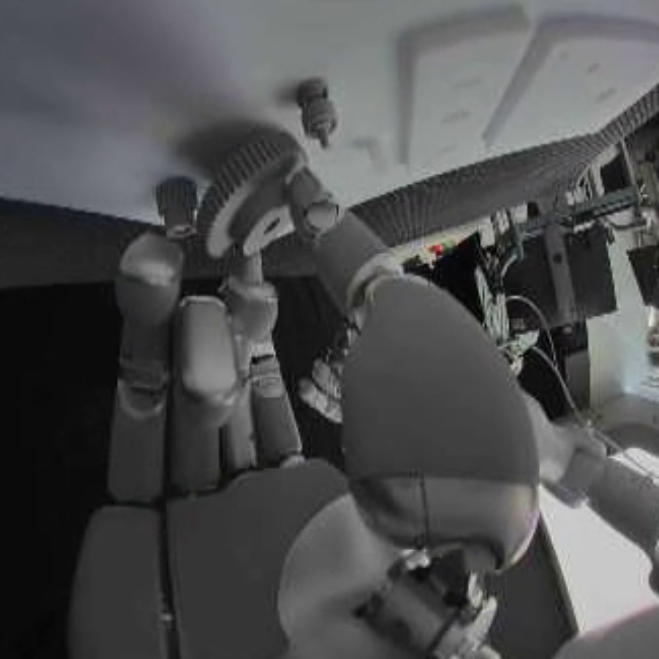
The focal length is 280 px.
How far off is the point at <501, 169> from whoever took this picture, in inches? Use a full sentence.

The depth of the point at <501, 169> is 9.9in.

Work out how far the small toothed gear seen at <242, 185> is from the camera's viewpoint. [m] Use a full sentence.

The small toothed gear seen at <242, 185> lies at roughly 0.103m from the camera.

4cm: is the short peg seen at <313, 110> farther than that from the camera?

yep

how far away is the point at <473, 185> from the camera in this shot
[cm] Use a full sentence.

The point at <473, 185> is at a depth of 29.4cm.

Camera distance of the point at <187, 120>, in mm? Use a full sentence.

The distance between the lens and the point at <187, 120> is 83mm.

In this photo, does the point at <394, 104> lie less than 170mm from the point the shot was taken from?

yep

